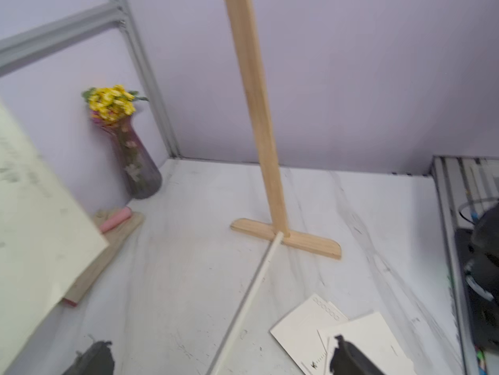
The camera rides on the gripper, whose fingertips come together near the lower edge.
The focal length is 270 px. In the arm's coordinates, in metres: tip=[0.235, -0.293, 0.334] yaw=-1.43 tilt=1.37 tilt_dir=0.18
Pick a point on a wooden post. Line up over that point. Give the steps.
Wooden post: at (263, 126)
Going straight down, the gripper lands: below the picture
Error right in the picture ≈ 0.040 m
Error up in the picture ≈ 0.318 m
Picture right, in the arm's axes = (cos(yaw), sin(yaw)) = (cos(-1.43), sin(-1.43)) = (0.140, -0.990)
Picture up, in the arm's axes = (-sin(yaw), cos(yaw)) = (0.990, 0.140)
Move = error right * picture right + error up * picture up = 0.040 * (0.140, -0.990) + 0.318 * (0.990, 0.140) = (0.320, 0.005) m
New position = tip + move = (0.235, -0.293) + (0.320, 0.005) = (0.555, -0.288) m
Distance to move = sqrt(0.320^2 + 0.005^2) = 0.320 m
Lined up before moving (within 0.02 m)? 0.320 >= 0.02, so no
